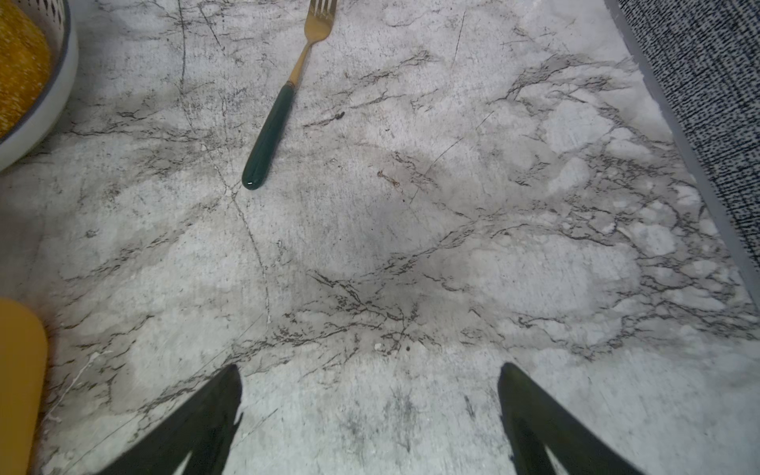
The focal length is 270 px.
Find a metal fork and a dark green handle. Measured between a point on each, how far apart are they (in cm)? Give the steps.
Metal fork: at (320, 17), depth: about 24.1 cm
Dark green handle: at (259, 160), depth: about 19.6 cm
Gap across the image: about 13.8 cm
Depth gap = 24.1 - 19.6 = 4.5 cm
Total distance = sqrt(gap across the image^2 + depth gap^2) = sqrt(13.8^2 + 4.5^2) = 14.5 cm
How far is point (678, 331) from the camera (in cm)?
17.9
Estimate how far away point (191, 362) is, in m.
0.170
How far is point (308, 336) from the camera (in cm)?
17.5
